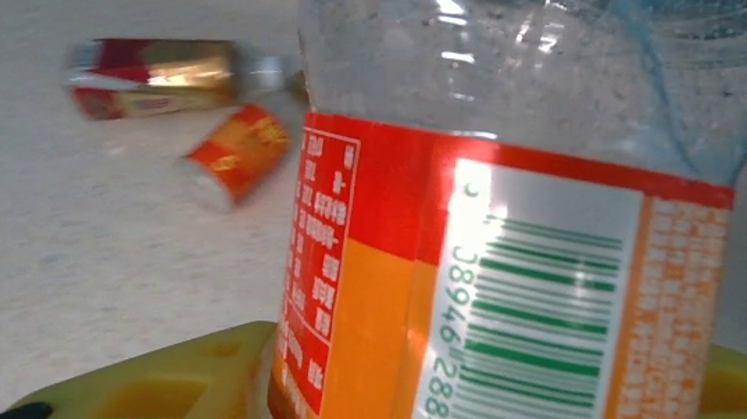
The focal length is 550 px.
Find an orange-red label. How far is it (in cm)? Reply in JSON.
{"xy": [497, 305], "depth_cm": 5.3}
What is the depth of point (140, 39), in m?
0.497
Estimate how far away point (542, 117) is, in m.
0.064
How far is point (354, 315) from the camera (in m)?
0.061
